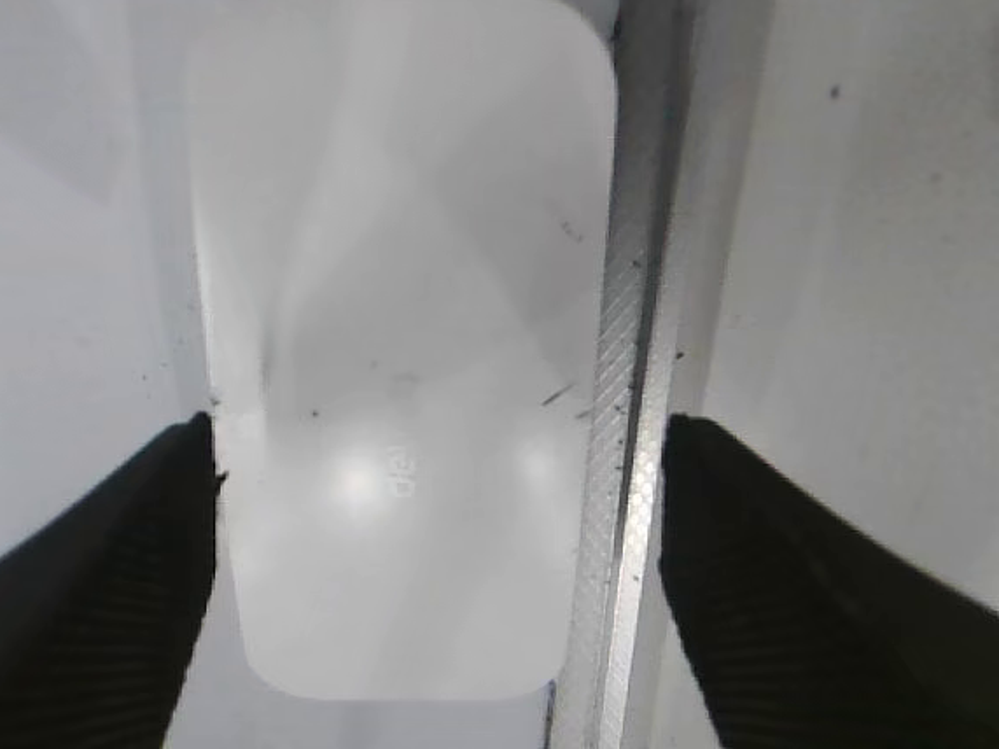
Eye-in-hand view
- For alignment with the eraser near [405, 384], how much vertical motion in the tool frame does the gripper need, in mm? Count down as positive.
= -6
- Give the along-axis distance from the fingertip plane to the eraser near [405, 384]. In mm, please.
= 16
- Sideways move to line up with the eraser near [405, 384], please. In mm, please. Count right as positive.
= -4
